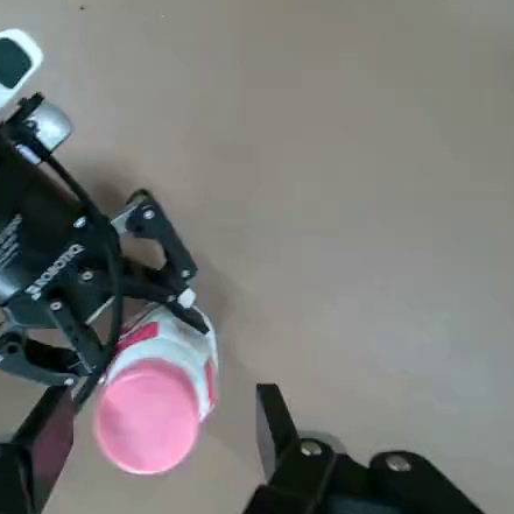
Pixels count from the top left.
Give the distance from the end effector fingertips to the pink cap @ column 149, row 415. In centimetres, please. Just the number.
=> 0.9
